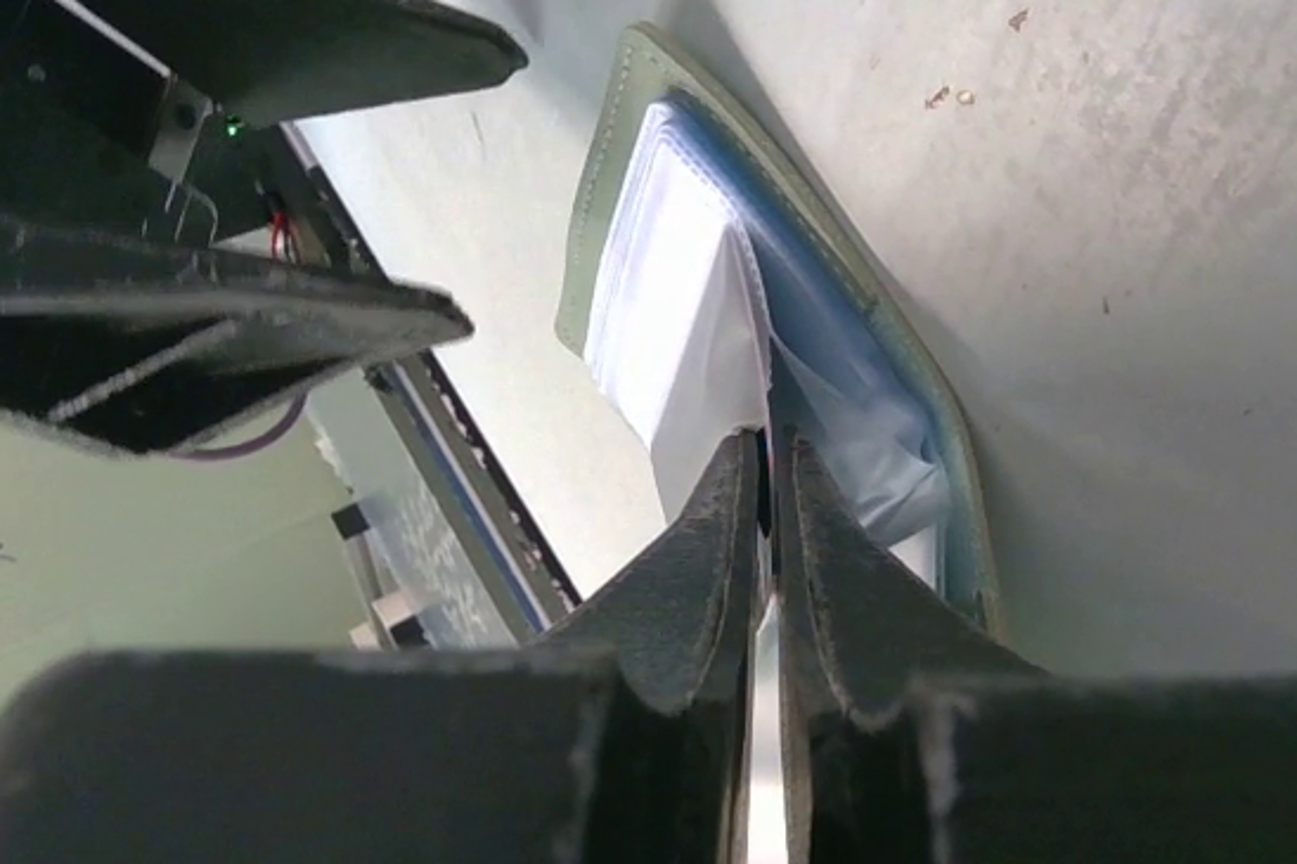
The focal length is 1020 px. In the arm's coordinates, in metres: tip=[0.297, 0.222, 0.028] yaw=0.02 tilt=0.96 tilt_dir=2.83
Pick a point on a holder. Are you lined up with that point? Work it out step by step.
Holder: pixel (917, 375)
Spot straight below the gripper: (867, 406)
Gap right in the picture ≈ 0.013 m
Gap up in the picture ≈ 0.016 m
Picture right, in the arm's axes = (cos(yaw), sin(yaw)) = (cos(0.02), sin(0.02)) = (1.000, 0.020)
Picture up, in the arm's axes = (-sin(yaw), cos(yaw)) = (-0.020, 1.000)
Move = gap right × picture right + gap up × picture up = 0.013 × (1.000, 0.020) + 0.016 × (-0.020, 1.000) = (0.013, 0.016) m
New position = tip + move = (0.297, 0.222) + (0.013, 0.016) = (0.310, 0.238) m
Distance to move = √(0.013² + 0.016²) = 0.021 m
Lined up (within 0.02 m)? 0.021 ≥ 0.02, so no
